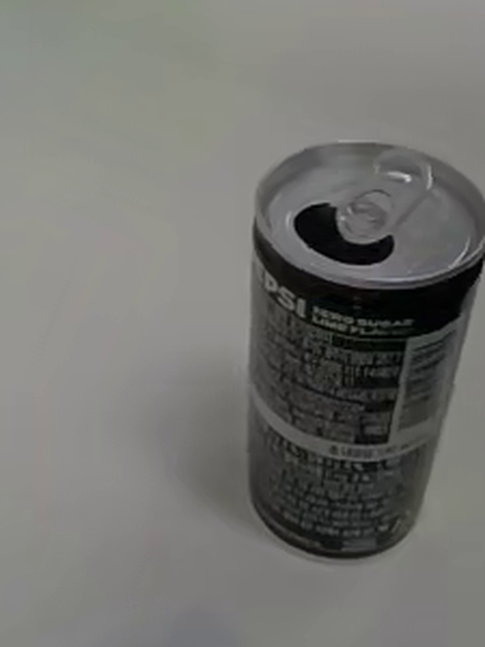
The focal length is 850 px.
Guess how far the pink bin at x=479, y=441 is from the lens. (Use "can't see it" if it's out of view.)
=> can't see it
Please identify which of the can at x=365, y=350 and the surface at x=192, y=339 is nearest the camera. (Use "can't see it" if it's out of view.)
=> The can at x=365, y=350, I think.
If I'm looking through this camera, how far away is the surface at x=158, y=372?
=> Around 11.3 inches.
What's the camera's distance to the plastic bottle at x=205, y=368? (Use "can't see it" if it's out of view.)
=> can't see it
